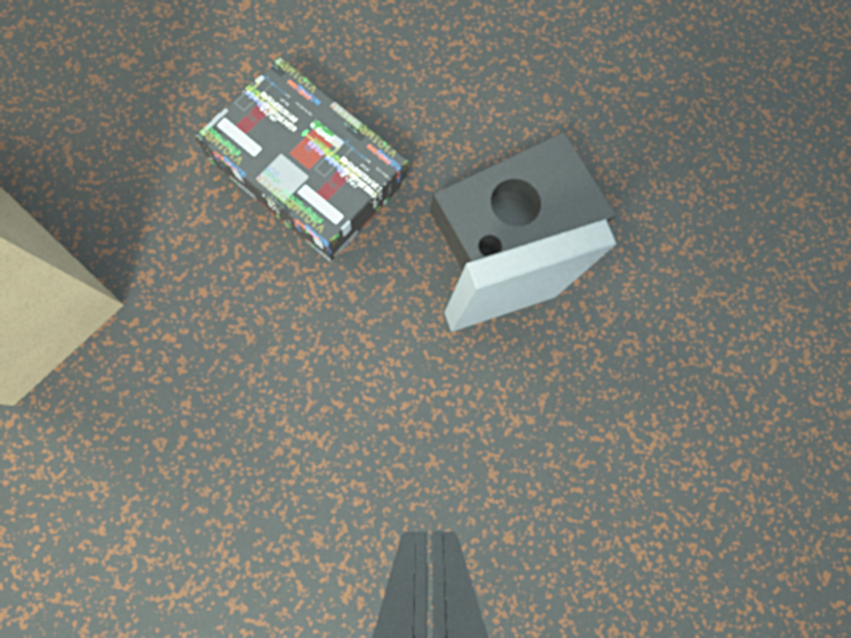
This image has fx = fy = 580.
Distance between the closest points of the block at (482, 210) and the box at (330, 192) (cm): 2.4
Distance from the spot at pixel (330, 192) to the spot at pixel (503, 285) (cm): 12.4
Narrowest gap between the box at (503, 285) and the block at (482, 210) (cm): 0.4
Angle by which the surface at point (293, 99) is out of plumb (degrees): 90
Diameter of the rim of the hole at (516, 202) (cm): 3.0
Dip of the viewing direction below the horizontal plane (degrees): 77
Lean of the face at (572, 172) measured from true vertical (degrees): 90
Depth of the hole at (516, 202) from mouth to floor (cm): 1.8
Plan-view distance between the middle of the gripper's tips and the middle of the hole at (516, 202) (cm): 17.0
